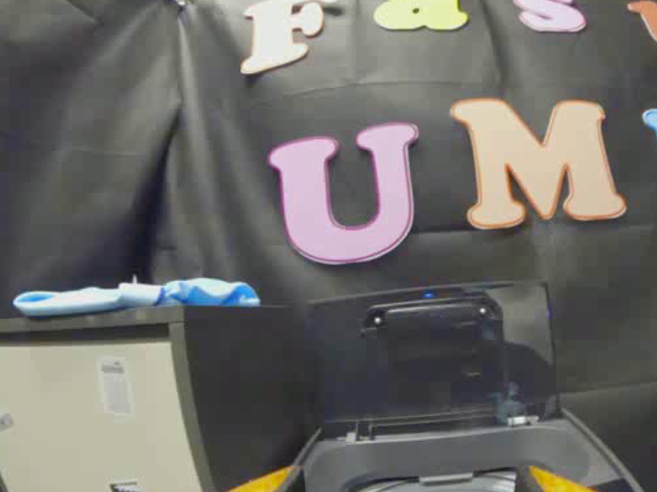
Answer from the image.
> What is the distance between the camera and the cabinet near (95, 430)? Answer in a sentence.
The depth of the cabinet near (95, 430) is 305 mm.
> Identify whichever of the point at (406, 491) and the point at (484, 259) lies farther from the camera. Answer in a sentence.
Of the point at (406, 491) and the point at (484, 259), the one sitting further away is the point at (484, 259).
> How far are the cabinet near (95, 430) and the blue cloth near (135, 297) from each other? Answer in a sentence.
The direct distance between the cabinet near (95, 430) and the blue cloth near (135, 297) works out to 142 mm.
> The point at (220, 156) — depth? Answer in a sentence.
The picture puts the point at (220, 156) at a depth of 903 mm.
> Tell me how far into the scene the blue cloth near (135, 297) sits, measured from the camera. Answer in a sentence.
From where the picture was taken, the blue cloth near (135, 297) is about 332 mm away.
